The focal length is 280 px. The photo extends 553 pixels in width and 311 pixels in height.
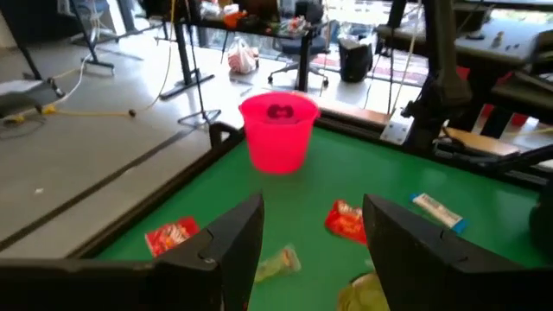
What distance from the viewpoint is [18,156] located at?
199.1cm

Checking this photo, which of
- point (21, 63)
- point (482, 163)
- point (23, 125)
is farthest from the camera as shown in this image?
point (21, 63)

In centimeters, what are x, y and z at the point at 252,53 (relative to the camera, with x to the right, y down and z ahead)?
(-32.2, -128.3, 340.4)

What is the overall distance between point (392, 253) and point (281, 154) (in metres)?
0.44

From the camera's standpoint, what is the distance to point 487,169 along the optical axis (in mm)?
547

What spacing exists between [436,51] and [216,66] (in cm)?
334.5

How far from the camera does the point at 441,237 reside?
0.07m

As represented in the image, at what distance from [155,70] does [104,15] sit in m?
1.41

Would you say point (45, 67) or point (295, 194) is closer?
point (295, 194)

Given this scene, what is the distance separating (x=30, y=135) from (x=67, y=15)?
253.4cm

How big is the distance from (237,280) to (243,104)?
1.599ft

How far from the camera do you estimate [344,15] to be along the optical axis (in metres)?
3.12

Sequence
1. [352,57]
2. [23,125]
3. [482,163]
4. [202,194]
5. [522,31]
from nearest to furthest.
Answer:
[202,194], [482,163], [522,31], [23,125], [352,57]

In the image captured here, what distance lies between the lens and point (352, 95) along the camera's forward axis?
9.279ft

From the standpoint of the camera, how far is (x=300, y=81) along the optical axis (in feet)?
7.89

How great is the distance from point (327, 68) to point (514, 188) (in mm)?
3054

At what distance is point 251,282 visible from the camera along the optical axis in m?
0.09

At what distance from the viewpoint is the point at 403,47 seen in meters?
0.95

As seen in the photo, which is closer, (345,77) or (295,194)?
(295,194)

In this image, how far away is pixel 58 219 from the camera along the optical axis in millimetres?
1532

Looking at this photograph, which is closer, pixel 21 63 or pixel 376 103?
pixel 376 103

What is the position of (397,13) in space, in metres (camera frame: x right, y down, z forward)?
(0.409, -0.503, 0.962)

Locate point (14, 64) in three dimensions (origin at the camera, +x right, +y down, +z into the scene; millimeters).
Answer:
(-3148, -1117, 3294)
